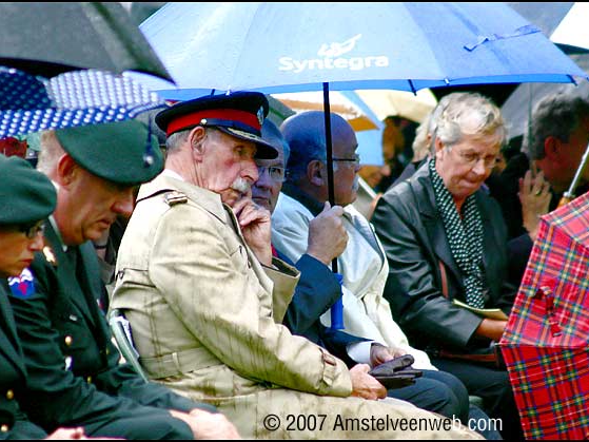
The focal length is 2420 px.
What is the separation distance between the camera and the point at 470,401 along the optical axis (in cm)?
1220

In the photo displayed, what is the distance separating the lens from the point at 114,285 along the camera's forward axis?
9.67m

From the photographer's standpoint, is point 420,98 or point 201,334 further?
point 420,98

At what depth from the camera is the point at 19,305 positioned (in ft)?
25.2

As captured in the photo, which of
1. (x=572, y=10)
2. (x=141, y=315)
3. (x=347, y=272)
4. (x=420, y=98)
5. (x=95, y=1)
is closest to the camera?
(x=95, y=1)

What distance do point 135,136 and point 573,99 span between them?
8.20 meters

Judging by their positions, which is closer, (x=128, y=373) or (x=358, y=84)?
(x=128, y=373)

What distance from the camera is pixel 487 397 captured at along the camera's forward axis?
40.4 feet

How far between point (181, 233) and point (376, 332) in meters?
2.90

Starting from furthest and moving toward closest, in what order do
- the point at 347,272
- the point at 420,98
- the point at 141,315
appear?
1. the point at 420,98
2. the point at 347,272
3. the point at 141,315

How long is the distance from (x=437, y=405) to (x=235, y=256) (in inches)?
78.3

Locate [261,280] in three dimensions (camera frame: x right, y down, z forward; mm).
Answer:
(-127, 230, 9422)

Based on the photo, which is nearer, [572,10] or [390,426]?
[390,426]

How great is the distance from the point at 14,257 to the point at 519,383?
3577 mm

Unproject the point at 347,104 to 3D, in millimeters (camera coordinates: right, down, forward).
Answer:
(378, -831, 17344)

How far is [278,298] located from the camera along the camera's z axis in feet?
31.6

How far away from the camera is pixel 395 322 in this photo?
41.2ft

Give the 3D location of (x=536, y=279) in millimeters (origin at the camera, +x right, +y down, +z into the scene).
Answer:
(1014, 242, 10124)

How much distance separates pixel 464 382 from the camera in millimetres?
12351

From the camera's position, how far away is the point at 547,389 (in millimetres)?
10234

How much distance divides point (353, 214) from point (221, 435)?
4.48 metres

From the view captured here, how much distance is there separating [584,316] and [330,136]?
2.13 metres

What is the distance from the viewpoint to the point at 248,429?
28.7 ft
